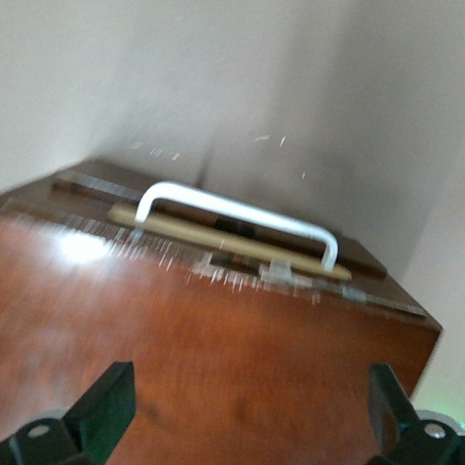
Question: In this picture, the handle at (239, 217) is left of the gripper or right?
Answer: Left

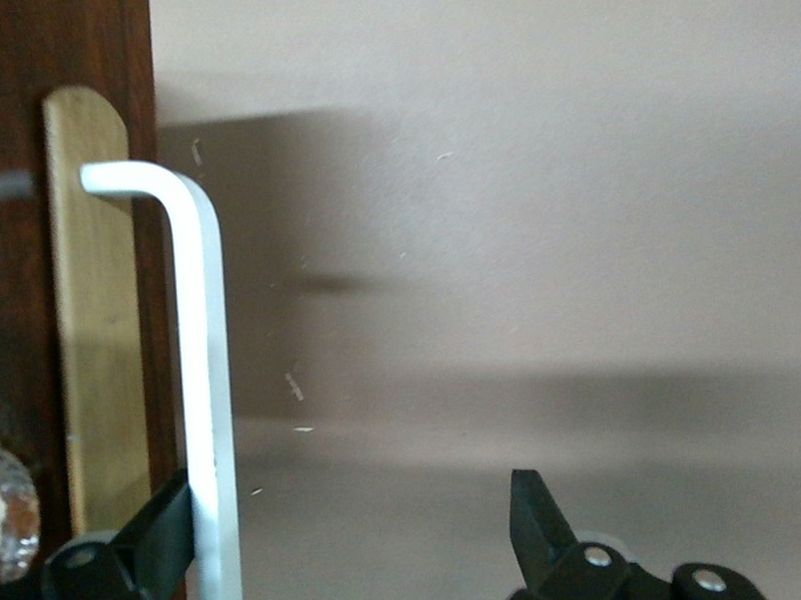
Question: In this picture, the handle at (210, 361) is left of the gripper or right?
Answer: Left

